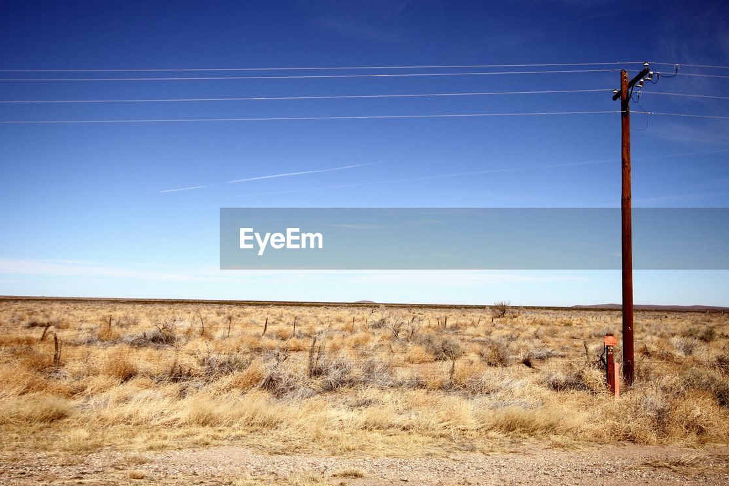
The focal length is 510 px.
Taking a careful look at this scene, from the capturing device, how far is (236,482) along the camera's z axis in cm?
596

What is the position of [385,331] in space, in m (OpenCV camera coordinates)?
(1.05, 4.59, 26.35)

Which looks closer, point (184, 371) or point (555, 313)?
point (184, 371)

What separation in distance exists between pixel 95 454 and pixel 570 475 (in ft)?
20.7

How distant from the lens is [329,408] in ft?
31.0

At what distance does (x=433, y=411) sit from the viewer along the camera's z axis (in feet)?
30.7

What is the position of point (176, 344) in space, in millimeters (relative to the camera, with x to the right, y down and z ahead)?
(-7121, 3851, 18954)

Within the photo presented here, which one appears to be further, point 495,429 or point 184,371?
point 184,371

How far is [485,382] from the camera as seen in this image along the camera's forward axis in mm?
11968

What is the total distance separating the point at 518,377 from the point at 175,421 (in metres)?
9.17

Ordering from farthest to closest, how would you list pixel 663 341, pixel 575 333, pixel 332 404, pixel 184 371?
pixel 575 333 → pixel 663 341 → pixel 184 371 → pixel 332 404

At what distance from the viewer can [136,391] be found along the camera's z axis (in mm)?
10389

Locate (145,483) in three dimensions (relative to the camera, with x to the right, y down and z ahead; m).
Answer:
(-2.55, 2.80, 5.80)

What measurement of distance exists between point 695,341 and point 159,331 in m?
23.0

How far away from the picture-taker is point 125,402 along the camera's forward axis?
959 centimetres

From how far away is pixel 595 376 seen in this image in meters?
11.8

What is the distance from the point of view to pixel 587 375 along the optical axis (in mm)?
12056

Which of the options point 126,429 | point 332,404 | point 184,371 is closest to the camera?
point 126,429

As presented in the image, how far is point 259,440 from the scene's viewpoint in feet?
25.7

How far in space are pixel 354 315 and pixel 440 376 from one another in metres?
27.3

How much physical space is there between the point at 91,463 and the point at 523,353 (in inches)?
616

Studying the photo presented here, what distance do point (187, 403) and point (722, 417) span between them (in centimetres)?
960

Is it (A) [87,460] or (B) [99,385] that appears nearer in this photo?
(A) [87,460]
